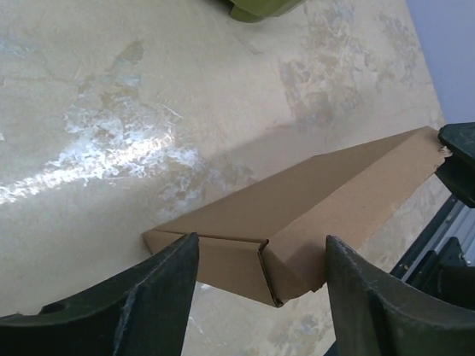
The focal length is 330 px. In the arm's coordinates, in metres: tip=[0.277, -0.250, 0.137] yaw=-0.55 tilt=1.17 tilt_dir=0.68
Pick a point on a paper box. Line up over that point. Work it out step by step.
Paper box: pixel (262, 233)
Where the gripper would land: (259, 242)
Gap right in the image ≈ 0.005 m
Gap up in the image ≈ 0.005 m
Image right, in the arm's axes = (cos(yaw), sin(yaw)) = (cos(-0.55), sin(-0.55)) = (0.853, -0.523)
Image up, in the arm's axes = (-sin(yaw), cos(yaw)) = (0.523, 0.853)
Move = gap right × image right + gap up × image up = 0.005 × (0.853, -0.523) + 0.005 × (0.523, 0.853) = (0.007, 0.002) m
Target = tip + move = (0.277, -0.250) + (0.007, 0.002) = (0.284, -0.248) m
Distance to move = √(0.007² + 0.002²) = 0.007 m
Lined up already (within 0.02 m)? 0.007 < 0.02, so yes
